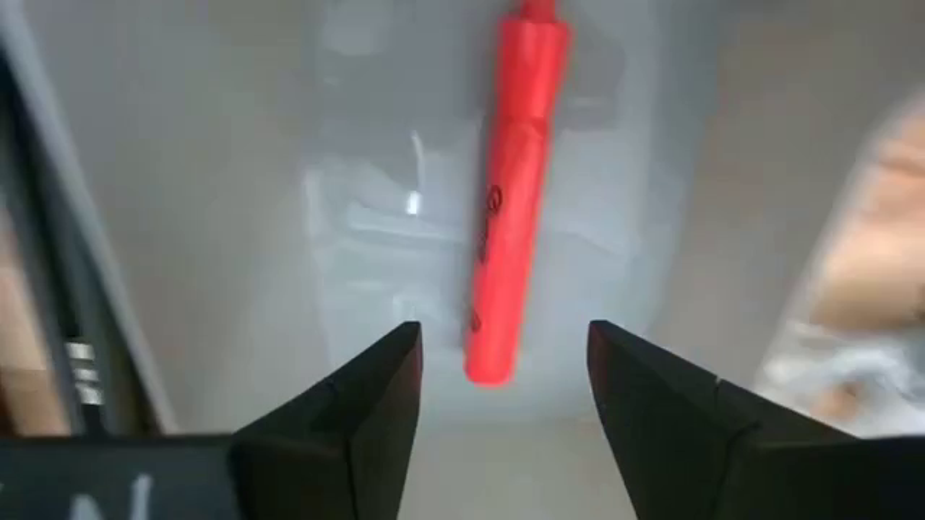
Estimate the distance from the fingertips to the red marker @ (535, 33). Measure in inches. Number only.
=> 3.1
